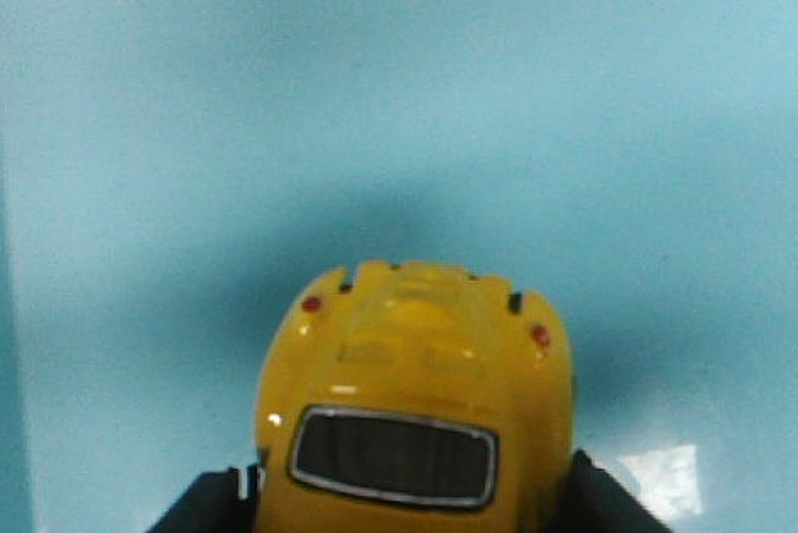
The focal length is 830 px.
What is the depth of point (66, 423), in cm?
20.5
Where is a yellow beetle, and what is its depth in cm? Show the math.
Location: (416, 403)
Opposite edges: (257, 514), (540, 532)
Size in pixels = √((540 - 257)² + (532 - 514)²) = 284 px
Physical size ≈ 3.8 cm
Depth = focal length × physical size / size in pixels = 830 × 3.8 / 284 = 11.1 cm
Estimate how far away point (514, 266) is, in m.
0.196
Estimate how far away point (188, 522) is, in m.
0.101
